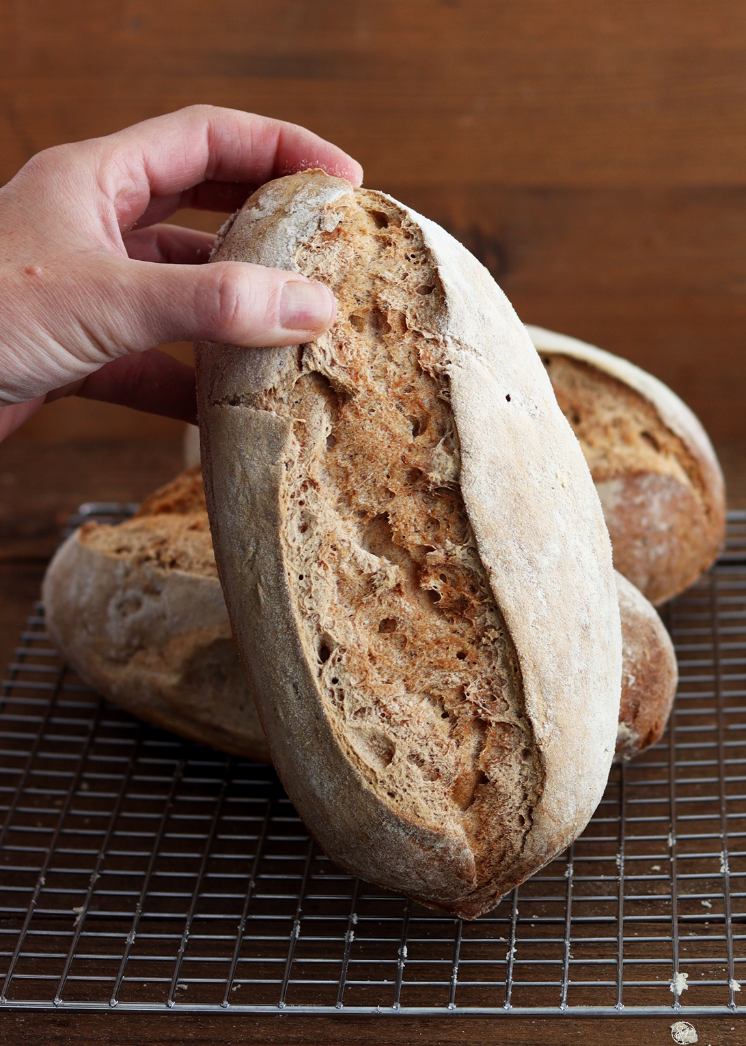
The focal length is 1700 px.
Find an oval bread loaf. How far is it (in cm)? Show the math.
Position in the image: (411, 554)
Opposite edges: (328, 177), (484, 909)
Size in pixels = √((484 − 328)² + (909 − 177)²) = 748 px
Physical size ≈ 21.0 cm
Distance from the camera = focal length × physical size / size in pixels = 1700 × 21.0 / 748 = 47.7 cm
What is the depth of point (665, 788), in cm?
56.9
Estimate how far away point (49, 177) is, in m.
0.497
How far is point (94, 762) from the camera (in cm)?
59.8
